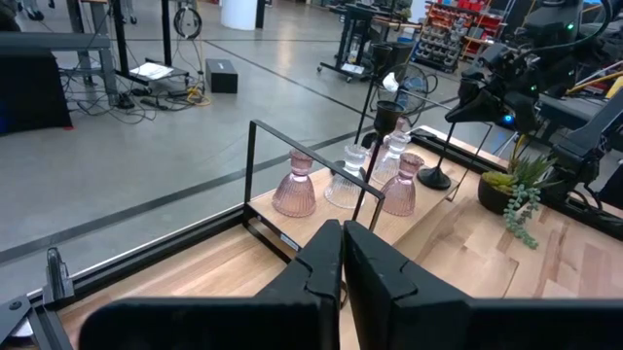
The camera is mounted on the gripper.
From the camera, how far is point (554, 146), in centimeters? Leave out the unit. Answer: 70.8
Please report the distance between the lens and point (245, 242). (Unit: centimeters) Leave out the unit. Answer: 47.0
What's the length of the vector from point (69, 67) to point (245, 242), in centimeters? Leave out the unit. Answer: 305.4
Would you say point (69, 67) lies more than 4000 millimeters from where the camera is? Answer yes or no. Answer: no
